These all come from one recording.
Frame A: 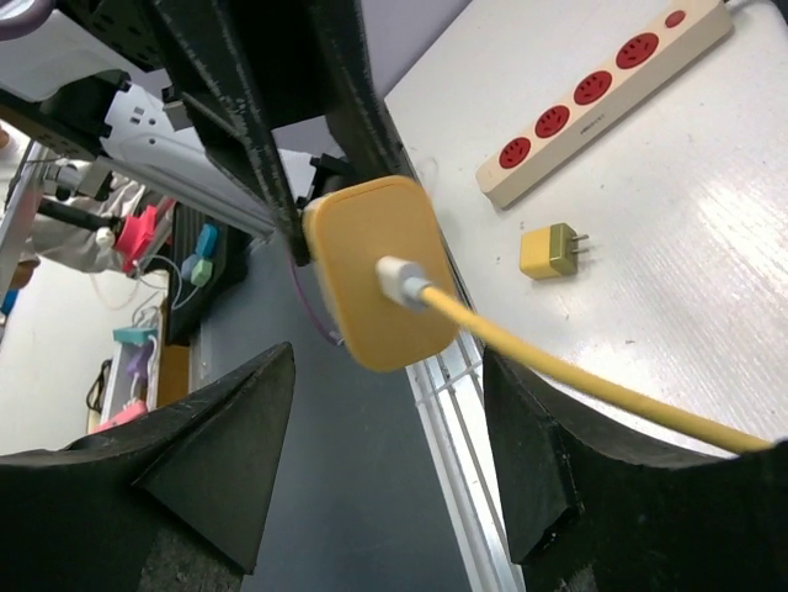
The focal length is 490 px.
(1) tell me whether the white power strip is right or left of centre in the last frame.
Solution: right
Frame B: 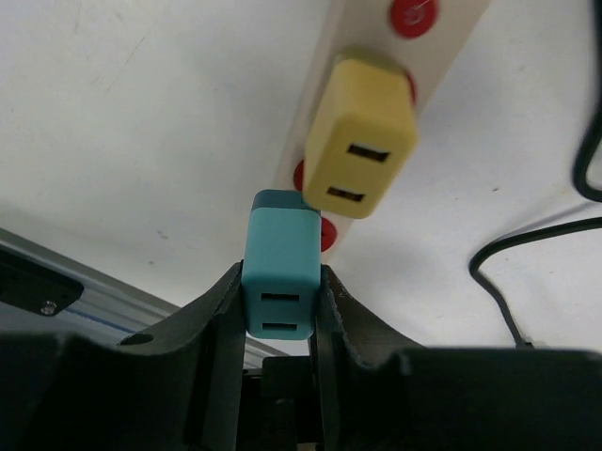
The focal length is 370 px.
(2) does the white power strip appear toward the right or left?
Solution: right
